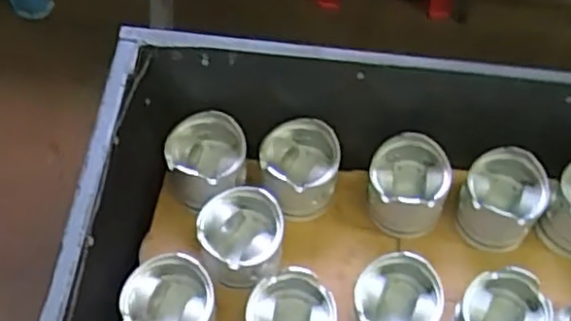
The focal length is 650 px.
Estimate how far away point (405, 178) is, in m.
0.743
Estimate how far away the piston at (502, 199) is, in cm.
77.5
